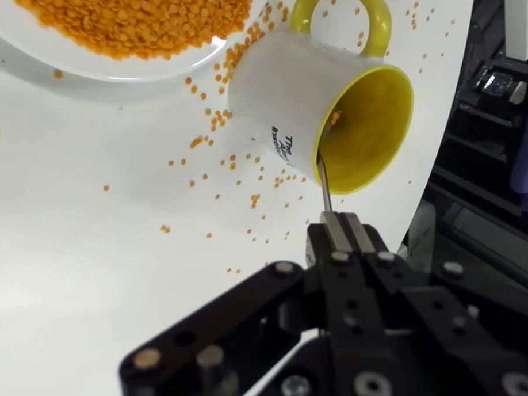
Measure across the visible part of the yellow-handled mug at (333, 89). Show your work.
Real size ≈ 9.6 cm
Edges: (275, 152), (390, 30)
Size in pixels = √((390 − 275)² + (152 − 30)²) = 168 px
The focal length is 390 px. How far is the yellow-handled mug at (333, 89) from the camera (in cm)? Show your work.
Distance from the camera = focal length × real size / size in pixels = 390 × 9.6 / 168 = 22.3 cm
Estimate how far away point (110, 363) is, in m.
0.335
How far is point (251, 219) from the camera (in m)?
0.355
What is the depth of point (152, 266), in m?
0.311
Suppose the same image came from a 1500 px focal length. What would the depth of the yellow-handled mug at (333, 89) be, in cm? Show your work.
Distance from the camera = focal length × real size / size in pixels = 1500 × 9.6 / 168 = 85.7 cm
